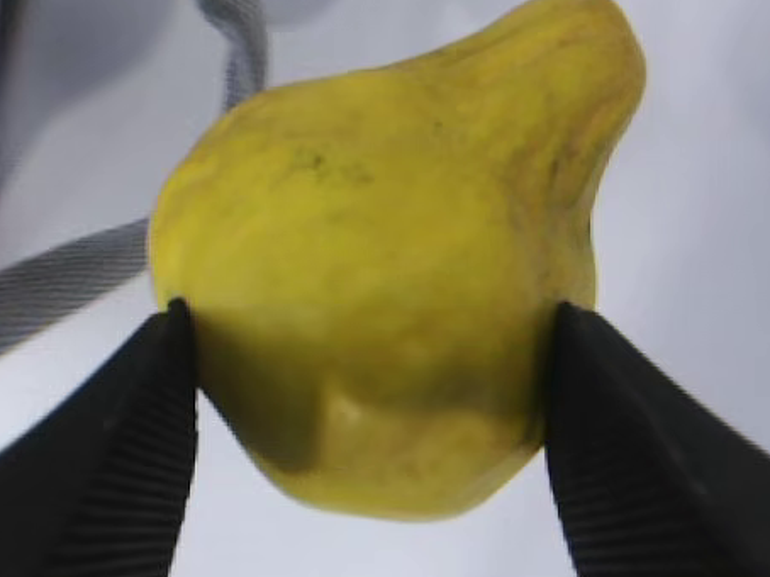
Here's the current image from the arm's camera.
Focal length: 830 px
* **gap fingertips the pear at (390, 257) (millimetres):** 23
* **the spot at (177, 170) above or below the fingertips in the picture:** above
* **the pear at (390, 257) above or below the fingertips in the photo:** above
